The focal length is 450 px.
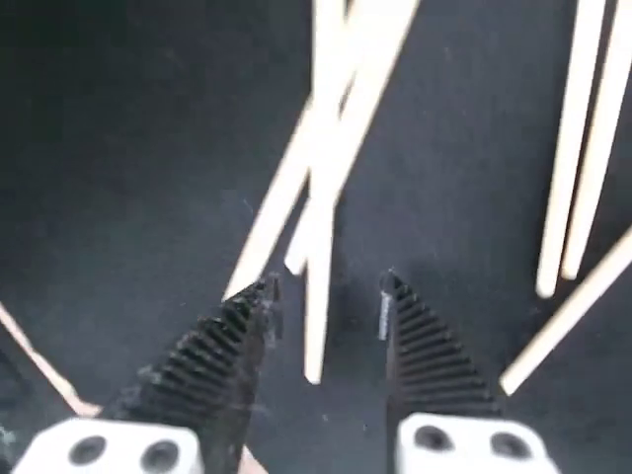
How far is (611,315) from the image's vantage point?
158 millimetres

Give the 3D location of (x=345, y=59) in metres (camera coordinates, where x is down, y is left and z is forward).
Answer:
(-0.047, -0.010, 0.123)

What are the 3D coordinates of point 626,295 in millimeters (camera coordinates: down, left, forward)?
(22, -109, 155)

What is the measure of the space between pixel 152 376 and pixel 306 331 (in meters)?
0.07

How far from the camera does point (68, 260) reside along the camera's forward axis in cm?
15.1

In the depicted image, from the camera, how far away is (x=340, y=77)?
0.410 feet

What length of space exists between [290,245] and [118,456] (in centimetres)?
8.6

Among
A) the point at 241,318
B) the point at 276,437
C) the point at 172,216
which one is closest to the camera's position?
the point at 241,318

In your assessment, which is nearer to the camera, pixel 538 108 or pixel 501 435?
pixel 501 435

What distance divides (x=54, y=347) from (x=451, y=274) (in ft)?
0.48

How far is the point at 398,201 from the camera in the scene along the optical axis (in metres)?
0.14

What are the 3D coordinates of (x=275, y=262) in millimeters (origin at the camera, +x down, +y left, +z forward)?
(10, 12, 150)

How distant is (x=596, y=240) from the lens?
0.476 feet

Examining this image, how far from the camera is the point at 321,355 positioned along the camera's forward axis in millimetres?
163

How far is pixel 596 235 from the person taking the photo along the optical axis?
5.69 inches

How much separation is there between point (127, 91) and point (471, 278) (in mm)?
122

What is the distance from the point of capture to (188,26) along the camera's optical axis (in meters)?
0.12

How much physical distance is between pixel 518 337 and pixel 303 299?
7.8 centimetres

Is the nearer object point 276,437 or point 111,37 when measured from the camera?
point 111,37

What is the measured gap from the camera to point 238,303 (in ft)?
0.38

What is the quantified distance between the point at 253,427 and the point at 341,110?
0.13 meters

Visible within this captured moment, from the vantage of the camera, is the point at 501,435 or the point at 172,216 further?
the point at 172,216

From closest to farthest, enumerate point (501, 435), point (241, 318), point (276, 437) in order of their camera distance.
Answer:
point (501, 435)
point (241, 318)
point (276, 437)
